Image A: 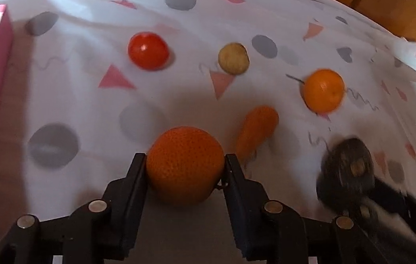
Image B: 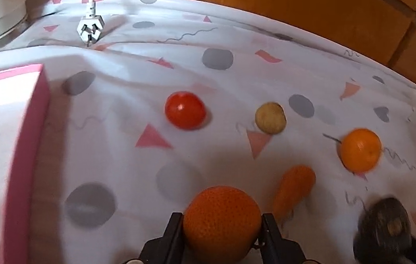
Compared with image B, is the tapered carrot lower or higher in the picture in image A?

higher

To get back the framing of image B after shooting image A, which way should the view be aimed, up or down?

up

